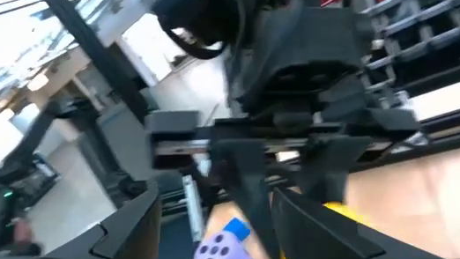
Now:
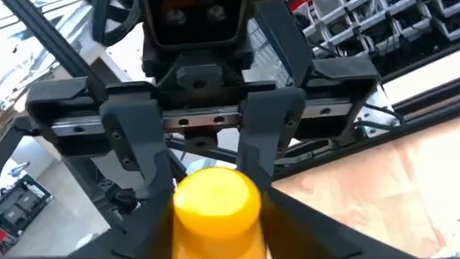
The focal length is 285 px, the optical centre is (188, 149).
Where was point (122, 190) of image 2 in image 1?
[135, 182]
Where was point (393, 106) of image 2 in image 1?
[421, 122]
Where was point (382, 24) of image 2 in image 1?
[409, 29]
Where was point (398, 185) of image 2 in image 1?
[420, 206]
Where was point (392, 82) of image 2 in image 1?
[420, 97]
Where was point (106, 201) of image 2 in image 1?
[118, 190]
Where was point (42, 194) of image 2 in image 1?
[51, 173]
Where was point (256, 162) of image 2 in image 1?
moved
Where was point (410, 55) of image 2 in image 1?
[436, 63]
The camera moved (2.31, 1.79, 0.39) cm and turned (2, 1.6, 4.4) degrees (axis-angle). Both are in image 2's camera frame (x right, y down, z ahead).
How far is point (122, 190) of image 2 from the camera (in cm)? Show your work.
Same point in image 1: (135, 182)
Lens distortion: small
With the camera's turn undone = (135, 182) rotated by (-2, -1.6, -4.4) degrees = (130, 197)
Disparity in x = 130 − 122 = 8 px, too small to triangulate
Estimated depth ≈ 83.7 cm
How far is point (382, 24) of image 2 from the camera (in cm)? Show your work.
Same point in image 1: (409, 29)
Lens distortion: small
With the camera's turn undone = (409, 29) rotated by (-2, -1.6, -4.4) degrees = (384, 27)
Disparity in y = 27 − 24 = 3 px, too small to triangulate
Estimated depth ≈ 172.4 cm
